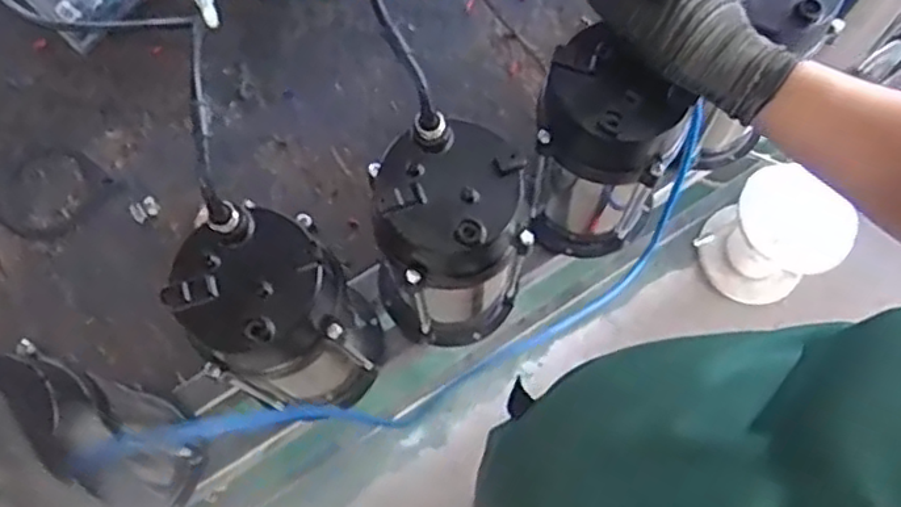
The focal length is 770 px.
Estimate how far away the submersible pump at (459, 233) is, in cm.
68.5
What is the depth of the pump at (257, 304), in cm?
66.9
